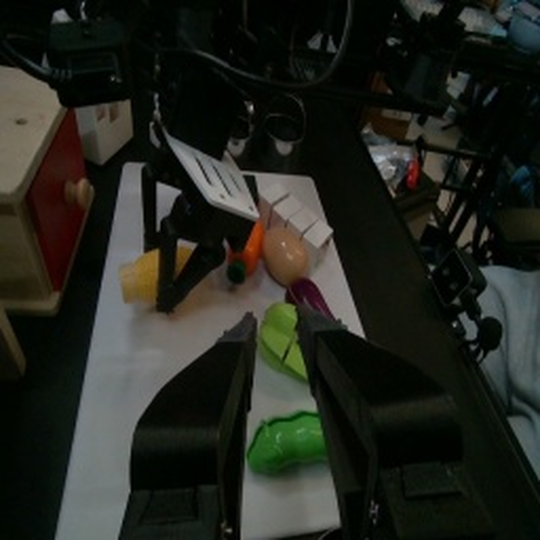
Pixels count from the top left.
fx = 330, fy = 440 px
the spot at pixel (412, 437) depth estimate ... 7.1 centimetres
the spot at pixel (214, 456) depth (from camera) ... 6.9 centimetres
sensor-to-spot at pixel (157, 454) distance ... 6.9 centimetres
